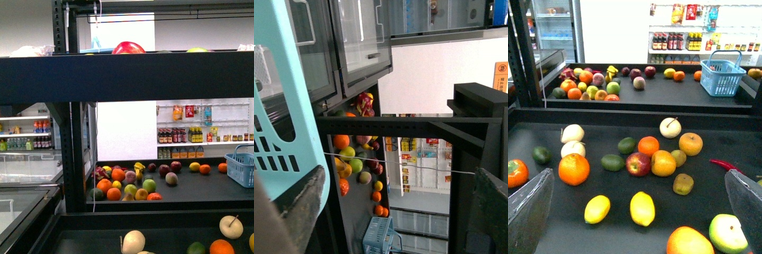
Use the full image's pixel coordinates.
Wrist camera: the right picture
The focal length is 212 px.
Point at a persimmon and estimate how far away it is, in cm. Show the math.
Position in the image: (512, 172)
Opposite edges: (508, 161), (516, 186)
Apparent size = sqrt((516 - 508)**2 + (186 - 161)**2) = 26 px
Physical size ~ 8.1 cm
Distance from the camera = focal length * physical size / apparent size = 212 * 8.1 / 26 = 66.0 cm
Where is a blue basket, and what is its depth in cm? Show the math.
Position in the image: (722, 76)
Opposite edges: (701, 73), (746, 73)
Apparent size = 746 - 701 = 45 px
Physical size ~ 27.1 cm
Distance from the camera = focal length * physical size / apparent size = 212 * 27.1 / 45 = 127.7 cm
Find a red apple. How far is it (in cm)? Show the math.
Position in the image: (637, 163)
Opposite edges: (625, 164), (650, 164)
Apparent size = 650 - 625 = 25 px
Physical size ~ 8.0 cm
Distance from the camera = focal length * physical size / apparent size = 212 * 8.0 / 25 = 67.8 cm
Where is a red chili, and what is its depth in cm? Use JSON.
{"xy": [724, 164], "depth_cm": 72.6}
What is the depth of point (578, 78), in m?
1.515
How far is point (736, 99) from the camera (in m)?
1.271
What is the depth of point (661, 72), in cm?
171.8
